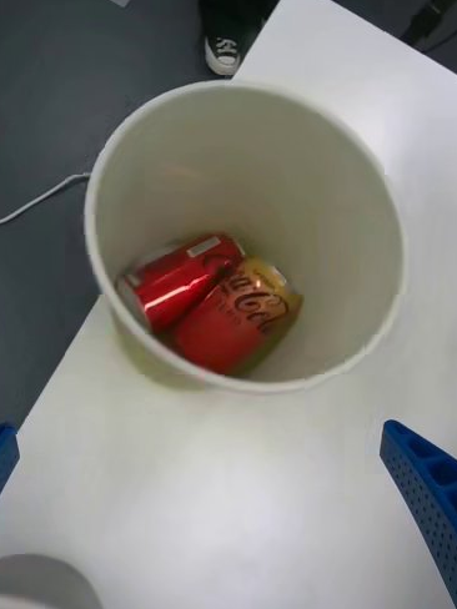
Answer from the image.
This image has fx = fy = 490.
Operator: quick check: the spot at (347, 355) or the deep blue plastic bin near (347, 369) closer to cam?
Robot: Can't see any deep blue plastic bin.
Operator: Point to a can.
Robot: (240, 316)
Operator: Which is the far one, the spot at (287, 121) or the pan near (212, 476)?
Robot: Can't see any pan.
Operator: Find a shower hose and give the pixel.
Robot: Not in frame.
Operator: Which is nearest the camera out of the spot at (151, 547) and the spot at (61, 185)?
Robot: The spot at (151, 547).
